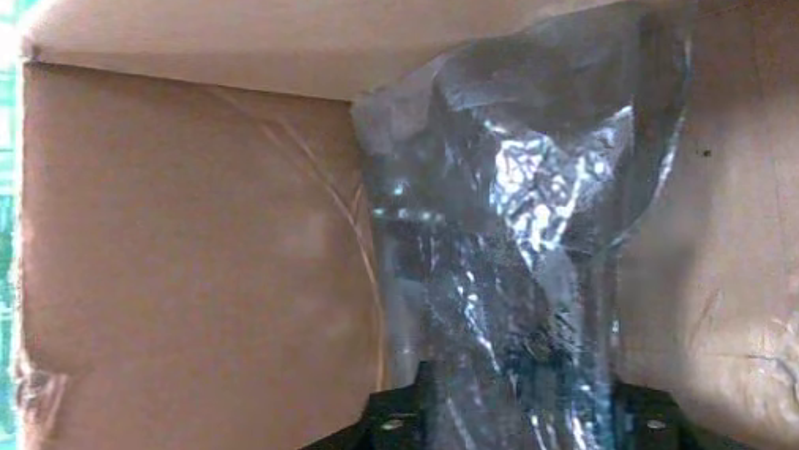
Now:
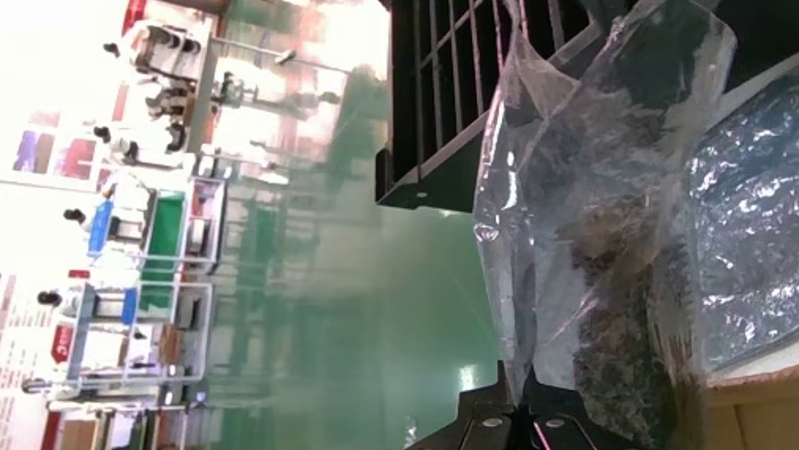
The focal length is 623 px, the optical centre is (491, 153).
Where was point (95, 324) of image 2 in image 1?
out of view
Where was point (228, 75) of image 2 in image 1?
out of view
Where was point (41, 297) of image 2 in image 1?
out of view
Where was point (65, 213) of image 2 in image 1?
out of view
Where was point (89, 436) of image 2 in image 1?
out of view
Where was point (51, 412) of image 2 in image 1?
out of view
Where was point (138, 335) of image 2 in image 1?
out of view
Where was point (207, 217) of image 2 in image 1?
out of view
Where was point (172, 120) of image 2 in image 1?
out of view
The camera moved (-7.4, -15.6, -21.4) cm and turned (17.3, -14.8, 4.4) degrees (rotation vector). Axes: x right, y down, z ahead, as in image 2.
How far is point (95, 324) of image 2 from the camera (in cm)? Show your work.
In image 1: out of view, so can't triangulate
Depth ≈ 579.0 cm
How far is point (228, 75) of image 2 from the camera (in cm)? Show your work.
In image 1: out of view, so can't triangulate
Depth ≈ 693.7 cm
